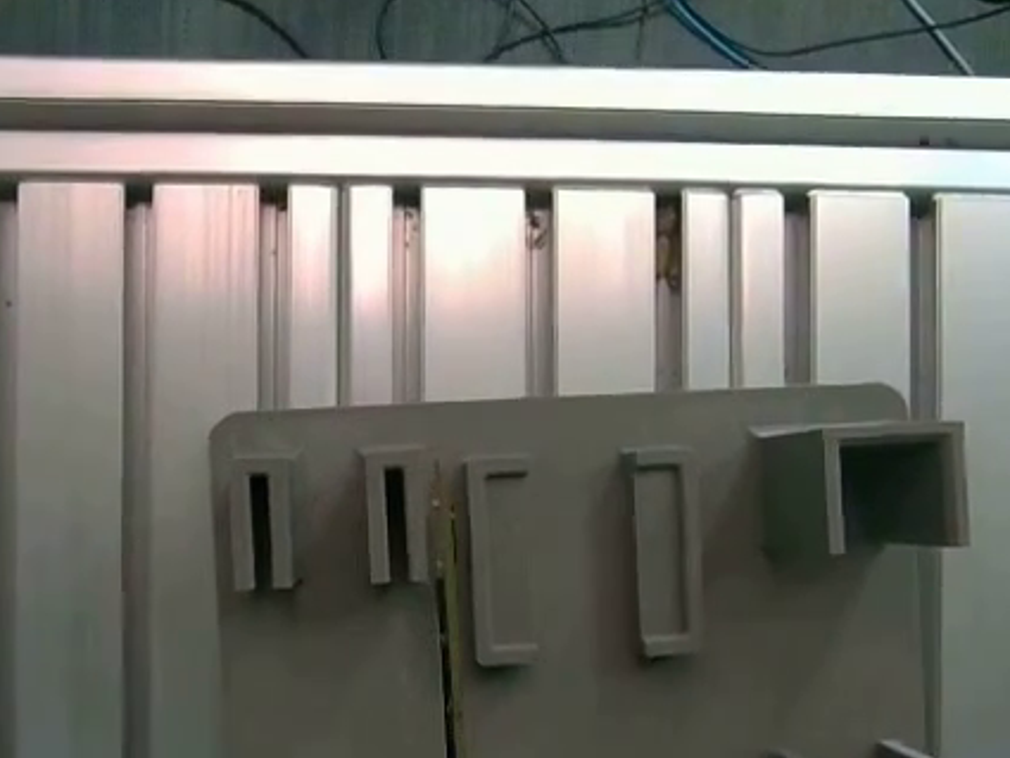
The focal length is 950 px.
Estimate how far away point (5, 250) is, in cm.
28.0
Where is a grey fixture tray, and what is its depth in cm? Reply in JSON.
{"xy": [695, 690], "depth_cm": 27.5}
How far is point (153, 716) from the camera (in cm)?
27.6
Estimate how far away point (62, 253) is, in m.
0.28
